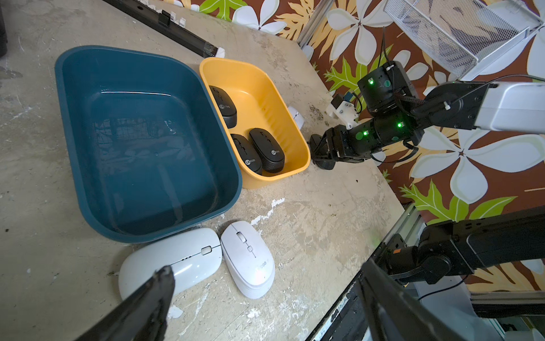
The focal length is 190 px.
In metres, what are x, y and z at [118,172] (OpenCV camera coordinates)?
(-0.198, 0.003, 0.246)

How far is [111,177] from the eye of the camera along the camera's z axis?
0.24 metres

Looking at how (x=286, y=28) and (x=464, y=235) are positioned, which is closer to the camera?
(x=464, y=235)

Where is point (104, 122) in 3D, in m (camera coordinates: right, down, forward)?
(-0.232, -0.062, 0.262)

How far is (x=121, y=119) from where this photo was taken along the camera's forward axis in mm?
276

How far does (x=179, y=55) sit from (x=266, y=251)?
404 millimetres

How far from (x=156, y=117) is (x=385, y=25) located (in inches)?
28.63

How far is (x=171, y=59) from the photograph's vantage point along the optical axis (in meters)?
0.29

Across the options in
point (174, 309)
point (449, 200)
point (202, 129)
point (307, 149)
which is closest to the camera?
point (174, 309)

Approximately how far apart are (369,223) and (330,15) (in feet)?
2.41

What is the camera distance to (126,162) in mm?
256

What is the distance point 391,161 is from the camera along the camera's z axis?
686mm

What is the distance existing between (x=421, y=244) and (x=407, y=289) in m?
0.14

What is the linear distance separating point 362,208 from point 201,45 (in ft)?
1.75

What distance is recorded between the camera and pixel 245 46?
21.95 inches

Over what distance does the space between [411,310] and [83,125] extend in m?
0.35

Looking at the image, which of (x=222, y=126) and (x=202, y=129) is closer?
(x=222, y=126)

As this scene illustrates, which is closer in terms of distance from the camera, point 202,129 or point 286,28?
point 202,129

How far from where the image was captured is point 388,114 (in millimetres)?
339

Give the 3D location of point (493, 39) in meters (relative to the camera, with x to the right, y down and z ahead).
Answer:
(0.536, -0.297, 0.460)

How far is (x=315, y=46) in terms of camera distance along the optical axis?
0.81m

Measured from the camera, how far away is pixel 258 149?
36.4 centimetres

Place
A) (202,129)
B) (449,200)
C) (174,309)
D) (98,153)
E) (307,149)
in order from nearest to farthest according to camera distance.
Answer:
(174,309)
(98,153)
(202,129)
(307,149)
(449,200)
